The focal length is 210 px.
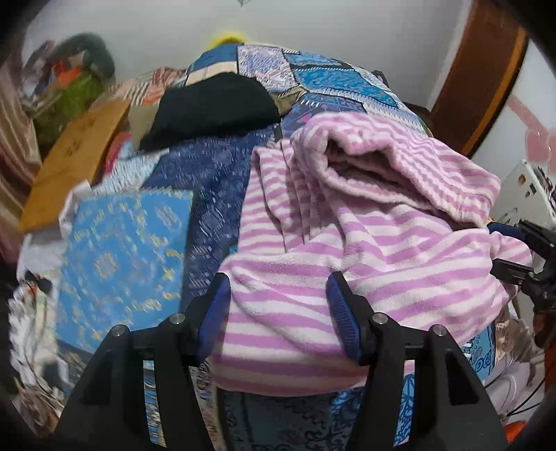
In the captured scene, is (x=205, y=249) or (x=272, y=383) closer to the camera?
(x=272, y=383)

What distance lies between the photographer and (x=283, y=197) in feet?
0.61

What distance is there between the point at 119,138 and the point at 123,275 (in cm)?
52.5

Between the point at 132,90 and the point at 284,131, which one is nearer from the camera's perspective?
the point at 284,131

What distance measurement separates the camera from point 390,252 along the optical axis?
12.2 cm

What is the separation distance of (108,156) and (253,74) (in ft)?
1.56

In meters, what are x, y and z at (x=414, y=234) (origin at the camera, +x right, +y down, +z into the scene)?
(0.089, 0.007, 0.120)

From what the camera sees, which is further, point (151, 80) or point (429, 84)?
point (429, 84)

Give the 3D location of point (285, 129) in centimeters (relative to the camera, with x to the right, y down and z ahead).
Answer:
(1.1, -14.9, 31.3)

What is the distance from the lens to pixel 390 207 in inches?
5.23

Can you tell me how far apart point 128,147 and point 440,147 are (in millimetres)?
497

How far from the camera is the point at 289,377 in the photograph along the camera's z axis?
0.08m

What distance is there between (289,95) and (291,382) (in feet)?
1.67

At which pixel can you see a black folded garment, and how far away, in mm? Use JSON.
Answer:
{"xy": [214, 103], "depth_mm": 338}

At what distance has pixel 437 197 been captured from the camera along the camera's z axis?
0.414 feet

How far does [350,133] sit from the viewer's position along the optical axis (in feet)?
0.40

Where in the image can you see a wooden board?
[76,156]

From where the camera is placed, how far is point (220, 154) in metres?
0.29

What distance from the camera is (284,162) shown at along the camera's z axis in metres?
0.21
